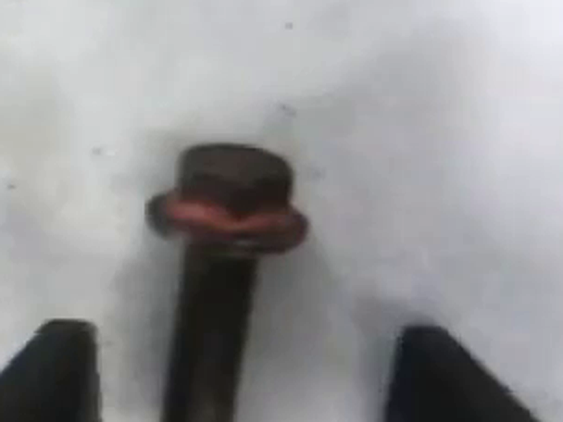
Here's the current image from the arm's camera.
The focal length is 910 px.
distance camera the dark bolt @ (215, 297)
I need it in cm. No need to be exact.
12

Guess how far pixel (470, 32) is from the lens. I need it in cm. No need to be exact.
12

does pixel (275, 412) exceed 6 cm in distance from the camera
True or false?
True.

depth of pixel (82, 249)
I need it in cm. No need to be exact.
13

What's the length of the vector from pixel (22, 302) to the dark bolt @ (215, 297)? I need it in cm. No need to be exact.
3

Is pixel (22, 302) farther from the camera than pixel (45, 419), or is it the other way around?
pixel (22, 302)

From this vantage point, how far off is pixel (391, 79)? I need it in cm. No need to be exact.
12

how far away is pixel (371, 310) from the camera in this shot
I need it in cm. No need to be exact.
13

